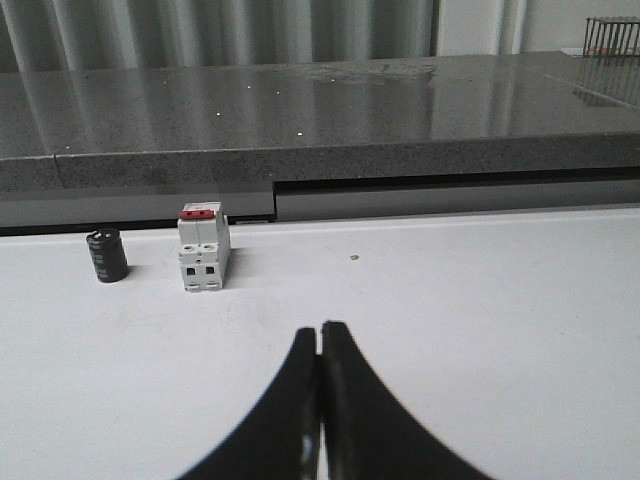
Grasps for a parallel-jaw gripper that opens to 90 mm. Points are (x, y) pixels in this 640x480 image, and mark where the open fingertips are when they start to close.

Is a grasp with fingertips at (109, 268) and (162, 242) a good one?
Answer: No

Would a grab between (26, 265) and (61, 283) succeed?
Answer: No

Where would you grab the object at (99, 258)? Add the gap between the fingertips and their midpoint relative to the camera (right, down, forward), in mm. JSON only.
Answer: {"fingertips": [[80, 268], [137, 255]], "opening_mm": 51, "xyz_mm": [-203, 33, 485]}

